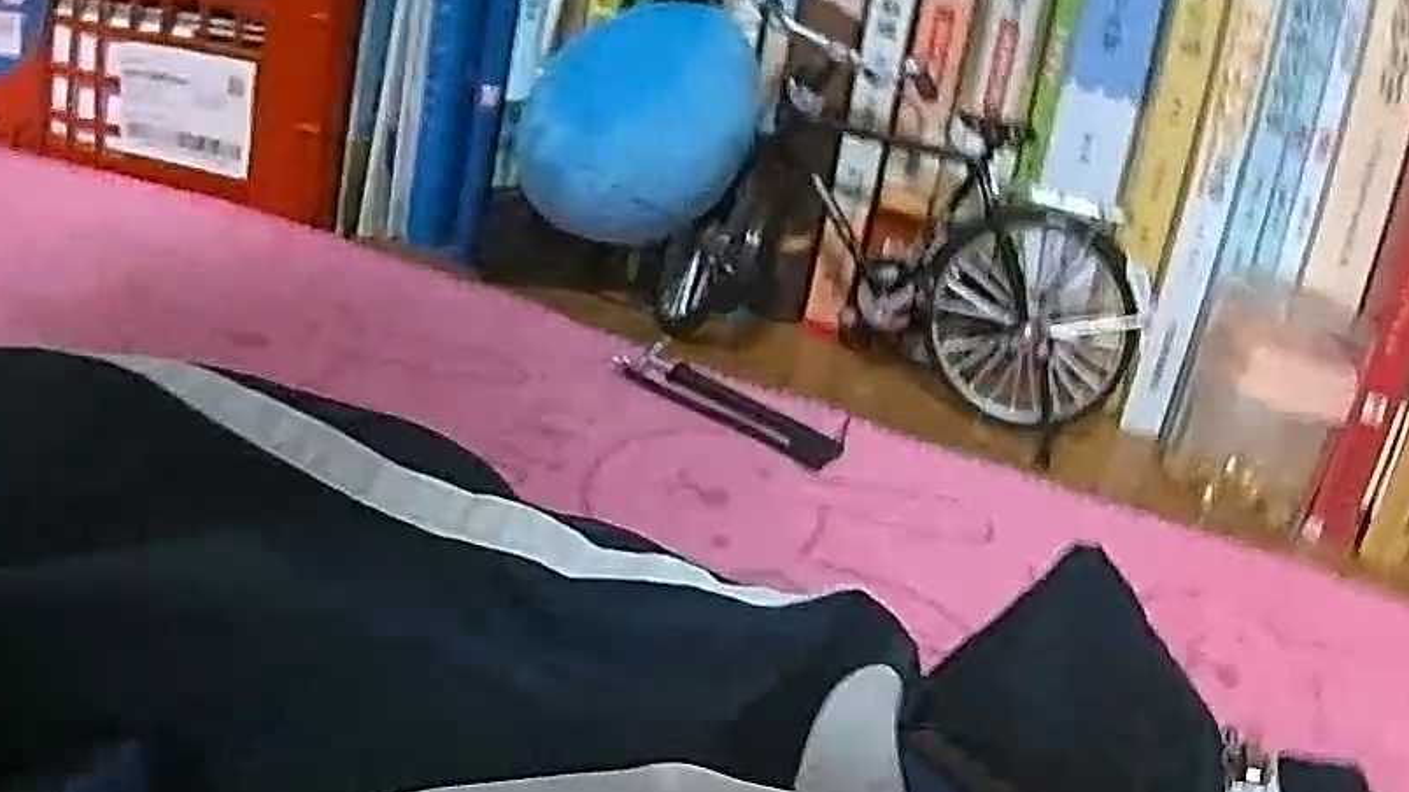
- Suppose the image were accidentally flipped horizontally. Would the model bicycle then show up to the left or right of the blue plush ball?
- Left
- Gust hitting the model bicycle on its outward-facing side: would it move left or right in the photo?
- Left
